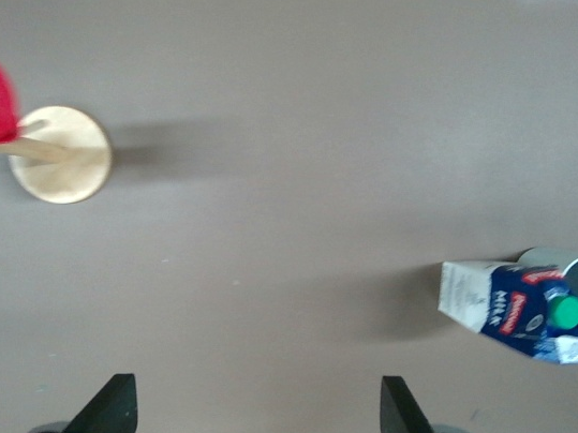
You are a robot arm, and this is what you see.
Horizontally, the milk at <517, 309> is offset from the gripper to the right.
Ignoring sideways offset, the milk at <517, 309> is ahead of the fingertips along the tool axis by 26 centimeters.
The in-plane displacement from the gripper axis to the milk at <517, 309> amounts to 25 centimeters right and 3 centimeters down.
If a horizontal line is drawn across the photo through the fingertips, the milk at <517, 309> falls above it.
